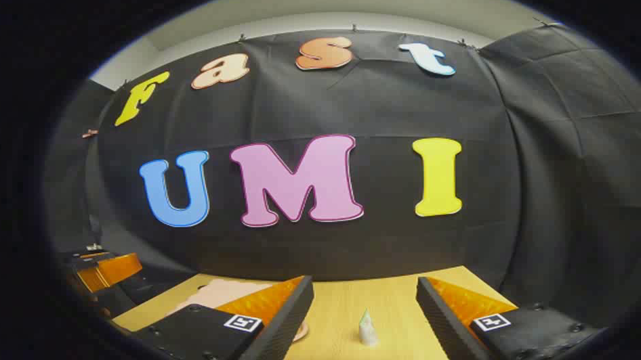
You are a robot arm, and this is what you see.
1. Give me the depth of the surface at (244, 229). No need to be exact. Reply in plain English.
Along the camera's viewing axis, the surface at (244, 229) is 60 centimetres out.
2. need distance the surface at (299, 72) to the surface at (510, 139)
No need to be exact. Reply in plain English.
Going straight from the surface at (299, 72) to the surface at (510, 139) covers 77 centimetres.
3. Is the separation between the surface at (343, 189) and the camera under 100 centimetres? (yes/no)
Yes
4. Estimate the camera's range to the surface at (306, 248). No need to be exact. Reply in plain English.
The photo places the surface at (306, 248) at a depth of 58 centimetres.
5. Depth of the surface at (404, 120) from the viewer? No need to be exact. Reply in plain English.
The surface at (404, 120) is at a depth of 52 centimetres.
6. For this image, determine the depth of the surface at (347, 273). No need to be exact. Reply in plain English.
The estimated depth of the surface at (347, 273) from the camera is 58 centimetres.
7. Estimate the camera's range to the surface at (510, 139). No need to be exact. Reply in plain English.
The surface at (510, 139) sits 48 centimetres from the camera.
